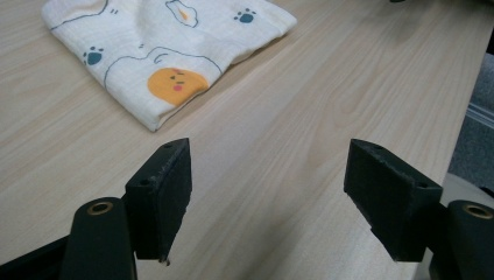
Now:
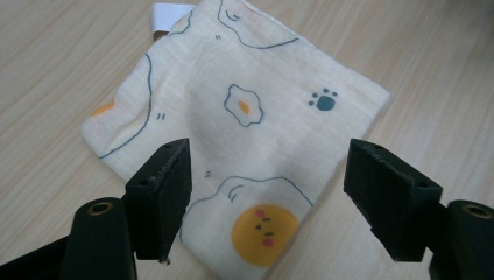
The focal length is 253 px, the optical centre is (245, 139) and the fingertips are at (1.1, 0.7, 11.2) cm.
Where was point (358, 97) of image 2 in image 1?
[271, 17]
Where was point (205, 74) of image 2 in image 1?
out of view
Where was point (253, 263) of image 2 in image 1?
[161, 99]
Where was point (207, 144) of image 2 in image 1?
[147, 29]
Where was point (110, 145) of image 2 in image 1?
[64, 18]
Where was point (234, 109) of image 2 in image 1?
[175, 13]
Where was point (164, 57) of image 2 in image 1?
out of view
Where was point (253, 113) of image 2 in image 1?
[190, 21]
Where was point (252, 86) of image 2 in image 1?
[192, 4]
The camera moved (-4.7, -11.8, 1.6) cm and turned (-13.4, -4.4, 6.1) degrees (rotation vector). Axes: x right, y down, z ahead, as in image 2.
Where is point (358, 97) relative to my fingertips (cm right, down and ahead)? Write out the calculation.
Same point in image 1: (271, 17)
Lens distortion: small
With the camera's turn undone = (271, 17) rotated by (13.4, 4.4, -6.1) degrees = (278, -72)
Shift in y = -72 - 97 = -169 px
Pixels from centre = -72 - 139 = -211 px
Depth = (focal length * move down - pixels from centre * move ahead) / shift = (253 * (-11.8) - (-211) * 1.6) / (-169) = (-2985.4 - (-337.6)) / (-169) = -2647.8 / (-169) = 15.7 cm
Right of the camera = (x - centre x) * depth / focal length = (358 - 245) * 15.7 / 253 = 7.0 cm
Down from the camera = (y - centre y) * depth / focal length = (97 - 139) * 15.7 / 253 = -2.6 cm
From the fingertips = (right, down, depth) - fingertips = (7.0, -2.6, 15.7) - (1.1, 0.7, 11.2) = (5.9, -3.3, 4.5) cm
Between the fingers? no
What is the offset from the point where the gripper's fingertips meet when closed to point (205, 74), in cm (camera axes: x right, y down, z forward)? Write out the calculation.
Same point in image 1: out of view, so can't triangulate
Estimated depth ~ 16.6 cm
Right of the camera = (x - centre x) * depth / focal length = (205 - 245) * 16.6 / 253 = -2.6 cm
Down from the camera = (y - centre y) * depth / focal length = (74 - 139) * 16.6 / 253 = -4.3 cm
From the fingertips = (right, down, depth) - fingertips = (-2.6, -4.3, 16.6) - (1.1, 0.7, 11.2) = (-3.7, -5.0, 5.4) cm
Between the fingers? no
